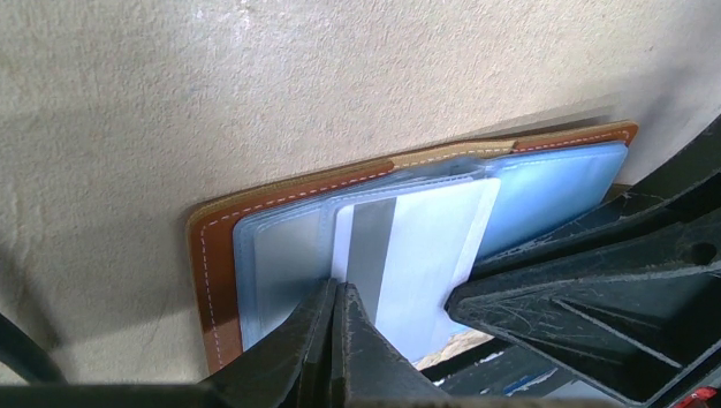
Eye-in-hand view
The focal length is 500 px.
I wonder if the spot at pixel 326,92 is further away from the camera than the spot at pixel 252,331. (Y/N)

N.

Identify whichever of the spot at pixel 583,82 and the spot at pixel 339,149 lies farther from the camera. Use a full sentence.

Between the spot at pixel 339,149 and the spot at pixel 583,82, the one that lies farther from the camera is the spot at pixel 583,82.

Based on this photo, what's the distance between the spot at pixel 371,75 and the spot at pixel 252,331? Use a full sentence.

As the crow flies, the spot at pixel 371,75 to the spot at pixel 252,331 is 3.1 in.

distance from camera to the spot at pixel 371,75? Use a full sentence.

The distance between the lens and the spot at pixel 371,75 is 4.7 in.

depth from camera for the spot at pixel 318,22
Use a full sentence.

The estimated depth of the spot at pixel 318,22 from the camera is 4.0 in.

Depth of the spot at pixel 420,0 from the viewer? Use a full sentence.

Seen from the camera, the spot at pixel 420,0 lies at a depth of 4.4 in.

